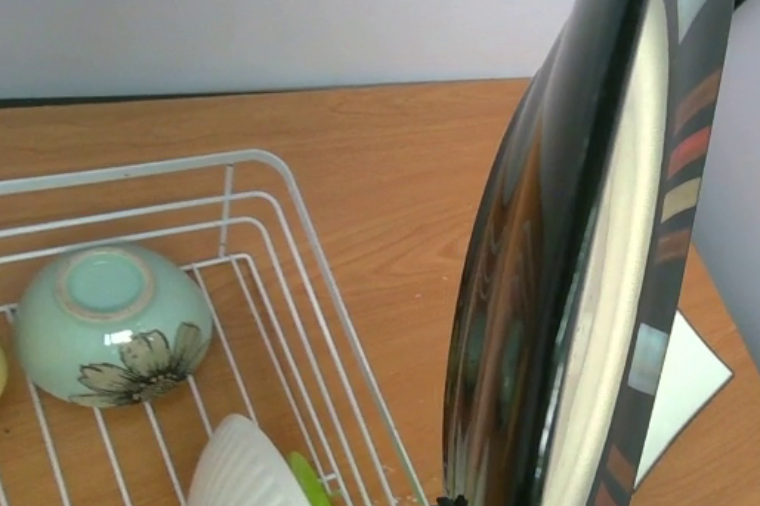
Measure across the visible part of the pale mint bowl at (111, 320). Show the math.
Actual size ≈ 10.3 cm
Edges: (102, 248), (123, 405)
Apparent size = √((123 - 102)² + (405 - 248)²) = 158 px
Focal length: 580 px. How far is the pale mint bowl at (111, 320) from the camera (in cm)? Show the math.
Depth = focal length · actual size / apparent size = 580 · 10.3 / 158 = 37.8 cm
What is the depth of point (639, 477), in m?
0.561
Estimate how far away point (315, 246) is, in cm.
38.0
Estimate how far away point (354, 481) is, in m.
0.449
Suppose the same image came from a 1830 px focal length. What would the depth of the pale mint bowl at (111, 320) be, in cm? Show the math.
Depth = focal length · actual size / apparent size = 1830 · 10.3 / 158 = 119.3 cm
